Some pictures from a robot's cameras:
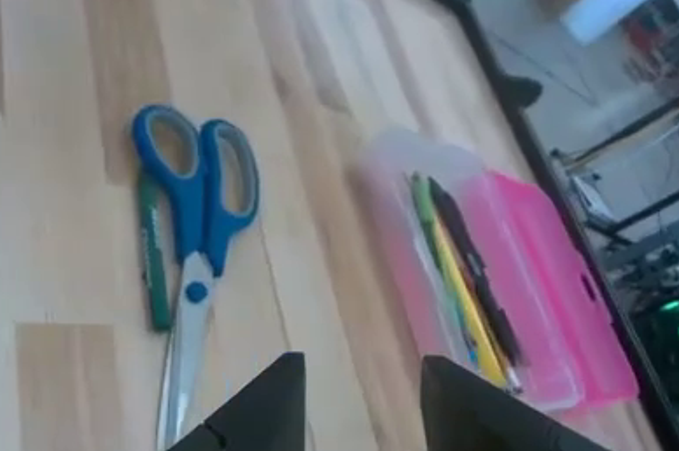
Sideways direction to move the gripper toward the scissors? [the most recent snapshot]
left
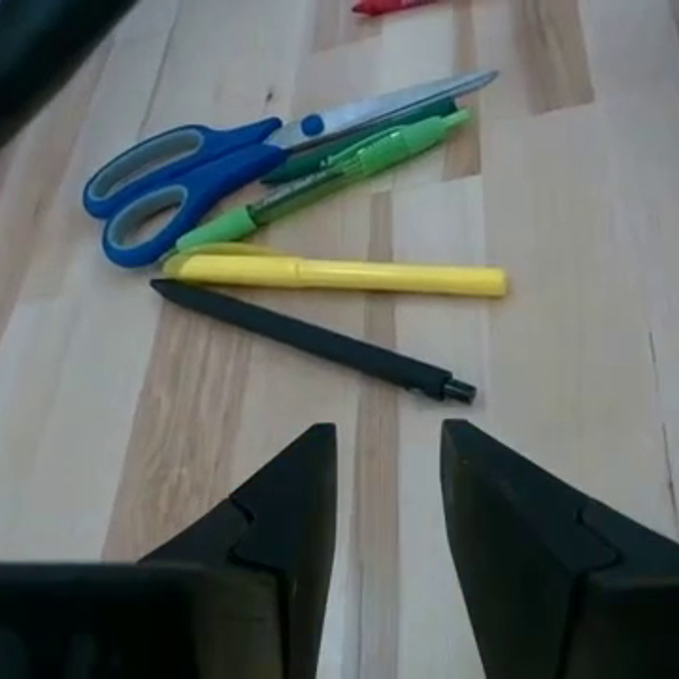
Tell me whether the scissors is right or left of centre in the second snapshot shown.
left
